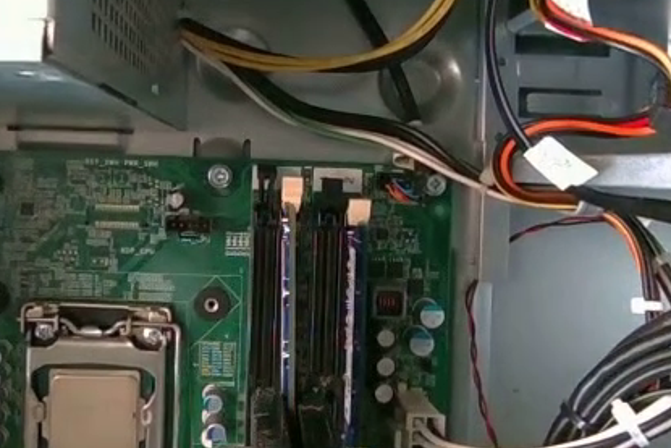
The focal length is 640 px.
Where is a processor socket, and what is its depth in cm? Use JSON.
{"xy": [94, 406], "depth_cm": 21.0}
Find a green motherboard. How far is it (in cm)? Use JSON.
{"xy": [59, 222], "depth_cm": 21.6}
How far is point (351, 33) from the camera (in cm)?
22.5
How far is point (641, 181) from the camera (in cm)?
13.1
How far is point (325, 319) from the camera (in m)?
0.203
